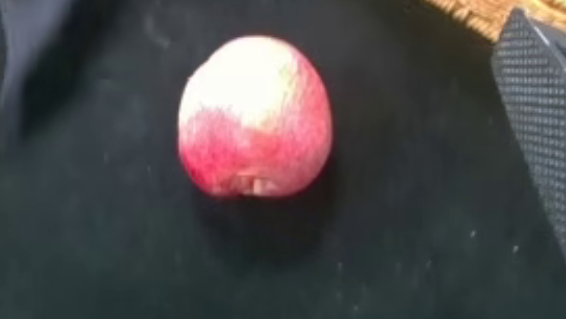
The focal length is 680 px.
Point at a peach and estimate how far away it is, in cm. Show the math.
Location: (254, 115)
Edge pixels: (254, 36), (254, 194)
Size in pixels = 194 - 36 = 158 px
Physical size ≈ 6.8 cm
Depth = focal length * physical size / size in pixels = 680 * 6.8 / 158 = 29.3 cm
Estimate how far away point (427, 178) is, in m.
0.316
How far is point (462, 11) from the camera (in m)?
0.337
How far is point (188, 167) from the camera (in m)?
0.298
